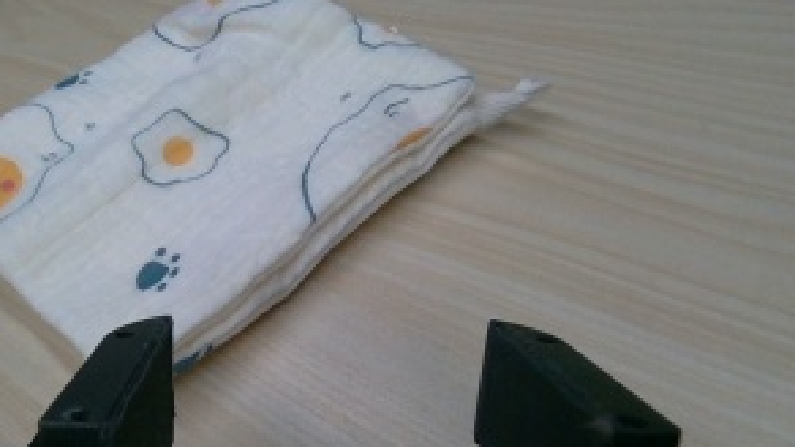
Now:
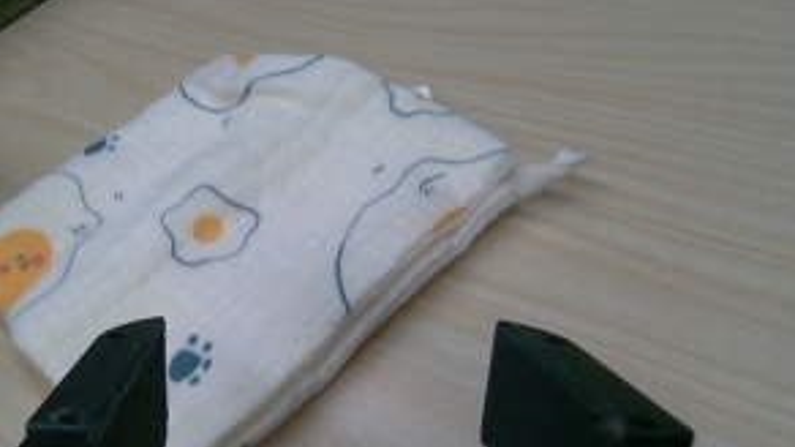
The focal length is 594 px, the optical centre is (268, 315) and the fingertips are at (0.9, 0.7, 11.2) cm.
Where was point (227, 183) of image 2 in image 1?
[198, 109]
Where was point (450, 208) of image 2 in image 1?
[414, 128]
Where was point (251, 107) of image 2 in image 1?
[223, 41]
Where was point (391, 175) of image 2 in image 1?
[358, 101]
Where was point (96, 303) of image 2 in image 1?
[65, 220]
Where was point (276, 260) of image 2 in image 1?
[244, 178]
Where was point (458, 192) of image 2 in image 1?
[422, 114]
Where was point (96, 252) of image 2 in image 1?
[66, 174]
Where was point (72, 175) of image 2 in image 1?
[44, 107]
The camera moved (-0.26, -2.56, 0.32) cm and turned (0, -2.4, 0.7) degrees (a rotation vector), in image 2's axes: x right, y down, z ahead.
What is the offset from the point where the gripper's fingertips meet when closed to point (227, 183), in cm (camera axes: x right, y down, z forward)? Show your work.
Same point in image 1: (198, 109)
Lens distortion: small
With the camera's turn undone = (198, 109) rotated by (0, 2.4, -0.7) degrees = (221, 111)
Parallax in y = 111 - 183 = -72 px
Pixels from centre = 111 - 315 = -204 px
Depth = (focal length · move down - pixels from centre · move ahead) / parallax = (594 · (-2.56) - (-204) · 0.32) / (-72) = (-1520.64 - (-65.28)) / (-72) = -1455.36 / (-72) = 20.2 cm
Right of the camera = (x - centre x) · depth / focal length = (227 - 268) · 20.2 / 594 = -1.4 cm
Down from the camera = (y - centre y) · depth / focal length = (183 - 315) · 20.2 / 594 = -4.5 cm
From the fingertips = (right, down, depth) - fingertips = (-1.4, -4.5, 20.2) - (0.9, 0.7, 11.2) = (-2.3, -5.2, 9.0) cm
Between the fingers? no
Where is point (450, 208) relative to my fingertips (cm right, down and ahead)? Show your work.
Same point in image 1: (414, 128)
Lens distortion: small
With the camera's turn undone = (414, 128) rotated by (0, 2.4, -0.7) degrees = (438, 124)
Parallax in y = 124 - 208 = -84 px
Pixels from centre = 124 - 315 = -191 px
Depth = (focal length · move down - pixels from centre · move ahead) / parallax = (594 · (-2.56) - (-191) · 0.32) / (-84) = (-1520.64 - (-61.12)) / (-84) = -1459.52 / (-84) = 17.4 cm
Right of the camera = (x - centre x) · depth / focal length = (450 - 268) · 17.4 / 594 = 5.3 cm
Down from the camera = (y - centre y) · depth / focal length = (208 - 315) · 17.4 / 594 = -3.1 cm
From the fingertips = (right, down, depth) - fingertips = (5.3, -3.1, 17.4) - (0.9, 0.7, 11.2) = (4.4, -3.8, 6.2) cm
Between the fingers? no
